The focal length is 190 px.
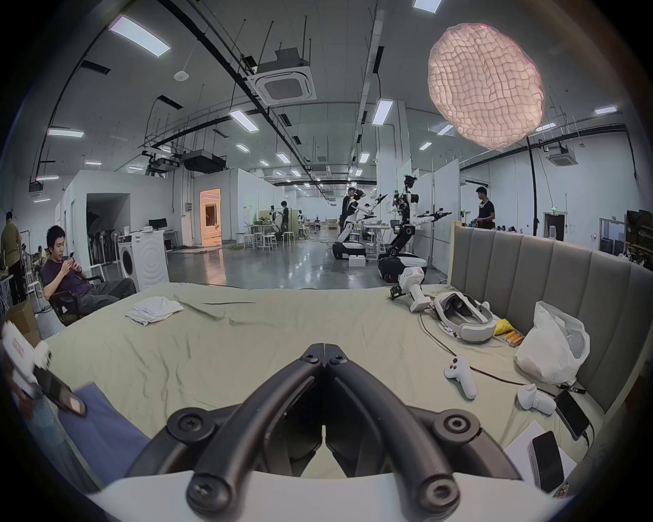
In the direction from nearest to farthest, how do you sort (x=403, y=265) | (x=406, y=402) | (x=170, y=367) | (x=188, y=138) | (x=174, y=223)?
(x=406, y=402) < (x=170, y=367) < (x=403, y=265) < (x=188, y=138) < (x=174, y=223)

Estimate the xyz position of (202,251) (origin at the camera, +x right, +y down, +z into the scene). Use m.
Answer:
(-3.870, -0.312, 5.194)

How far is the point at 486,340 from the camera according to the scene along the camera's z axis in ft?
1.540

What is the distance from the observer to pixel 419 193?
11.859 ft

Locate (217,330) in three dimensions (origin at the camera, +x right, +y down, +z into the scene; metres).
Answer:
(-0.391, 0.245, 0.589)

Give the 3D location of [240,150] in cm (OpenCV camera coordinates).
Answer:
(-340.1, -436.5, 629.1)

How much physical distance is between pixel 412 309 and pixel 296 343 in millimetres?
497

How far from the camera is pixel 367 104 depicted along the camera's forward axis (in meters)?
4.710

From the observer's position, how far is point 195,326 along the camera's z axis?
0.594 metres

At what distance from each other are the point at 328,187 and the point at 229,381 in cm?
700.4

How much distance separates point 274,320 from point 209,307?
34.3 cm

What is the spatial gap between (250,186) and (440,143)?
749.7cm

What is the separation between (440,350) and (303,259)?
3.821 meters

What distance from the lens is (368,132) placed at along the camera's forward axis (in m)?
5.659

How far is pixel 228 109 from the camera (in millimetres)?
3702

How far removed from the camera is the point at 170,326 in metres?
0.557

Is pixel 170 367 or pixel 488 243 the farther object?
pixel 488 243

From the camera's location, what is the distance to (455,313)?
657mm

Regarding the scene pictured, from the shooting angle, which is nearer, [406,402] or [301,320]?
[406,402]

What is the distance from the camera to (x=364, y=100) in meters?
3.824

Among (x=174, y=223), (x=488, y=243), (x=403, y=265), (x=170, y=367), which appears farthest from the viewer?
(x=174, y=223)

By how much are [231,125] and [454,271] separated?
729.9 cm

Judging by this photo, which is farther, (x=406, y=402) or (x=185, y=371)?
(x=185, y=371)
